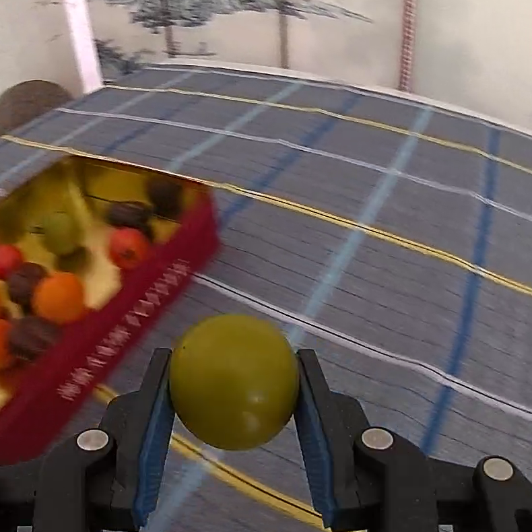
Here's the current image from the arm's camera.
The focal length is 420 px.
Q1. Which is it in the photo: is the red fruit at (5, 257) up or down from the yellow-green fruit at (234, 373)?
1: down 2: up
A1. 2

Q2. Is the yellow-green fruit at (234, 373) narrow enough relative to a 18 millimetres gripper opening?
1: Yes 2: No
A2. 2

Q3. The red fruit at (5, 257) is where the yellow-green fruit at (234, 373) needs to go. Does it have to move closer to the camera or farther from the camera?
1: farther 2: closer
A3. 1

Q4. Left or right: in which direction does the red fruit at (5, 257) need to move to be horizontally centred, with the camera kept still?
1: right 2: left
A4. 1

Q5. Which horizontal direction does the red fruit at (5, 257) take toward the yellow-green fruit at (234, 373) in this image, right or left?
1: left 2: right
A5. 2

